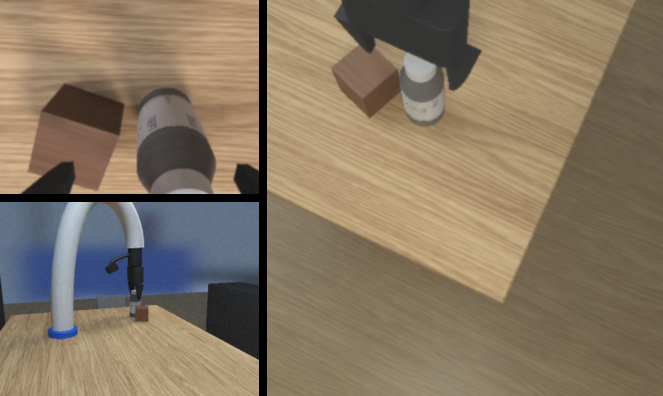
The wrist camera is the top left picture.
Of the two, the bottle near (x=176, y=163) and the block near (x=77, y=135), which is closest to the camera? bottle
What distance separates the bottle near (x=176, y=163) from the point at (x=222, y=4)? I need it in centimeters. Leave out the unit. 11.4
Camera-to-point at (x=49, y=108) range? I need it in centimeters. Leave out the unit. 15.4
